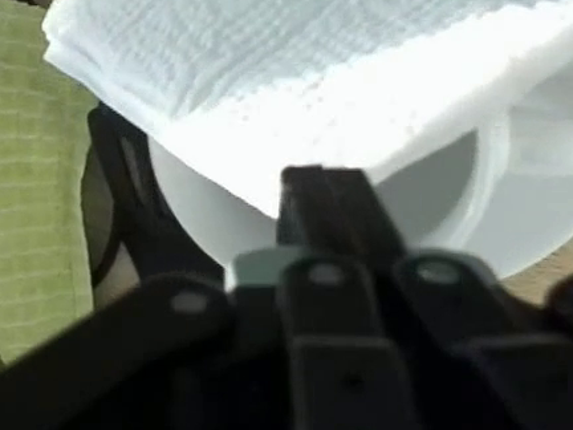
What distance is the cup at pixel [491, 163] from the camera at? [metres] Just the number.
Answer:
0.253
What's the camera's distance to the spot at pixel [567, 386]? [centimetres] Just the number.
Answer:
10.4
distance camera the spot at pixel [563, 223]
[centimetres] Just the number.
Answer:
34.2
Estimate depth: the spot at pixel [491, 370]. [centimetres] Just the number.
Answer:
10.5
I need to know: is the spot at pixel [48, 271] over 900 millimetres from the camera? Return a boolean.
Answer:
False
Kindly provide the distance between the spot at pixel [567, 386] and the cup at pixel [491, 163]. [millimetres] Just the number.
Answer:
154
